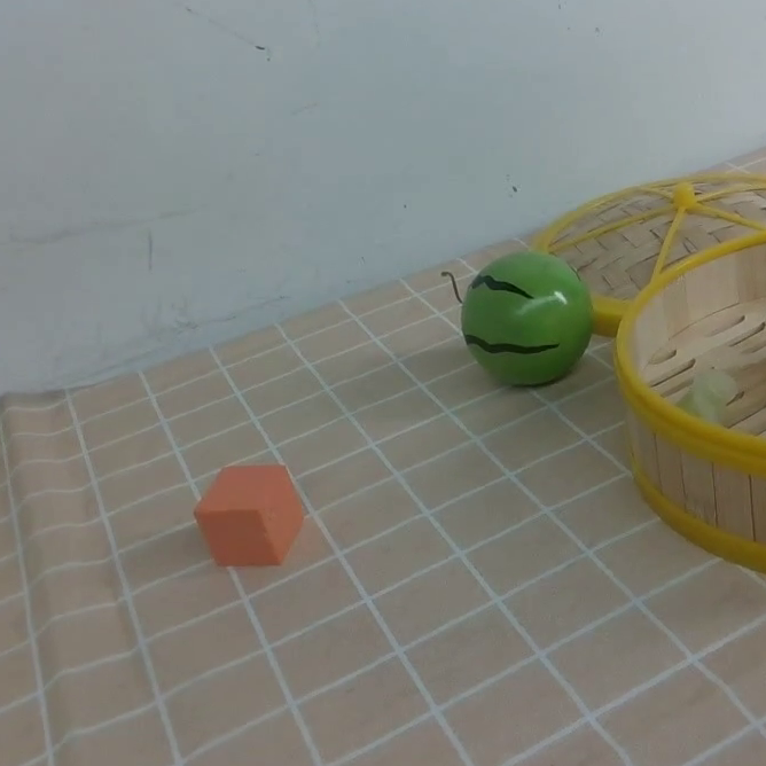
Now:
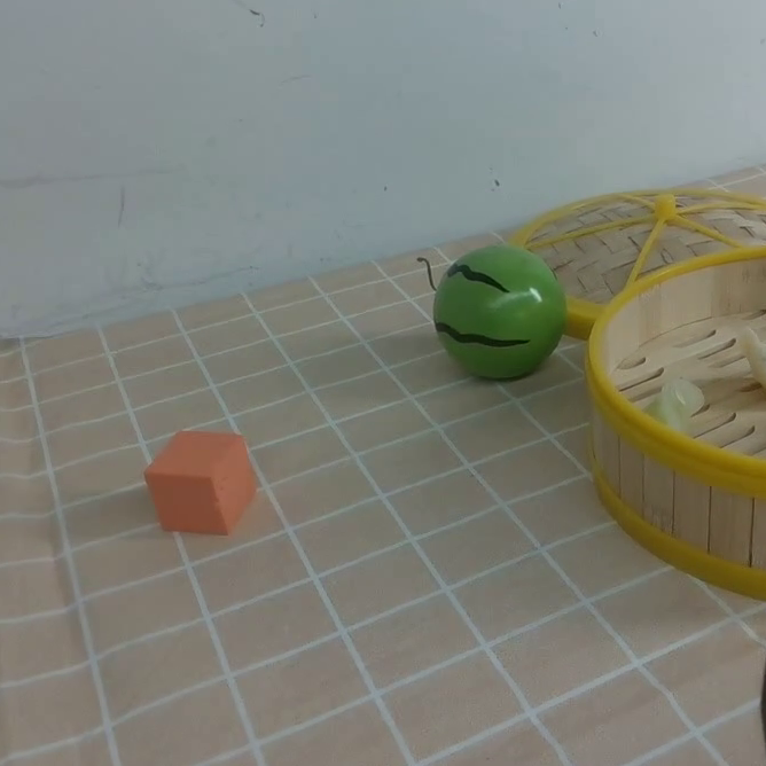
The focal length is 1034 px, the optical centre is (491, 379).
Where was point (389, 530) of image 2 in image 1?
[436, 546]
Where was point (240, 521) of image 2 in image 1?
[290, 550]
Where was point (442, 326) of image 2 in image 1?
[471, 338]
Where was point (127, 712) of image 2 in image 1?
[197, 748]
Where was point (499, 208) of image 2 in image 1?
[519, 213]
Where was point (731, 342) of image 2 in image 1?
[760, 326]
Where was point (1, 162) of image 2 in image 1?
[30, 220]
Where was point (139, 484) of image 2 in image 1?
[190, 523]
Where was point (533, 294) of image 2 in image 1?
[558, 297]
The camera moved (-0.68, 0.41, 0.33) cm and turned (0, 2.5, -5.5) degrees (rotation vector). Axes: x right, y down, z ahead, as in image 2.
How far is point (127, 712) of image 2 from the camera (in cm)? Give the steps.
Match in image 1: (197, 748)
Lens distortion: small
Corrected for the turn = (197, 748) rotated by (0, -2.5, 5.5) degrees = (113, 721)
Parallax in x = 113 - 127 = -14 px
Pixels from centre = 113 - 491 = -378 px
Depth = (focal length * move right - pixels from centre * move ahead) / parallax = (1034 * (-0.68) - (-378) * 0.33) / (-14) = (-703.12 - (-124.74)) / (-14) = -578.38 / (-14) = 41.3 cm
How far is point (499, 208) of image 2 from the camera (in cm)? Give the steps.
Match in image 1: (519, 213)
Lens distortion: small
Corrected for the turn = (519, 213) rotated by (0, -2.5, 5.5) degrees = (490, 214)
Parallax in x = 490 - 499 = -9 px, too small to triangulate
Estimated depth ~ 79.7 cm
